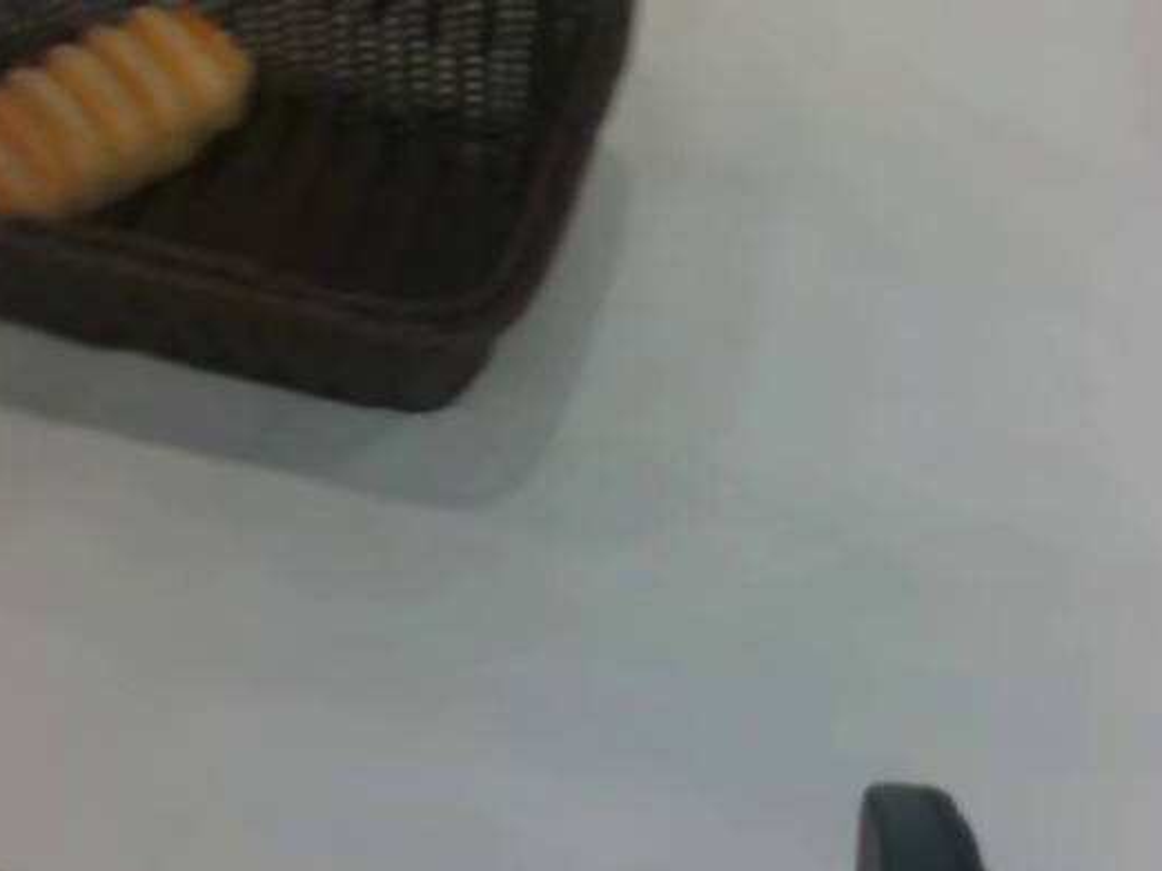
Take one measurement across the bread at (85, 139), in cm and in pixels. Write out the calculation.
Actual size: about 6.0 cm
Edge pixels: (44, 58), (114, 195)
Apparent size = sqrt((114 - 44)^2 + (195 - 58)^2) = 154 px
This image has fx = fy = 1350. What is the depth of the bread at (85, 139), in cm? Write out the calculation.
Depth = focal length * actual size / apparent size = 1350 * 6.0 / 154 = 52.6 cm
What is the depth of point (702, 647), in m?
0.474
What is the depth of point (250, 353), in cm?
48.2
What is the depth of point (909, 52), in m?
0.633
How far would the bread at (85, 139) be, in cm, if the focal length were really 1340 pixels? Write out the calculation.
Depth = focal length * actual size / apparent size = 1340 * 6.0 / 154 = 52.2 cm
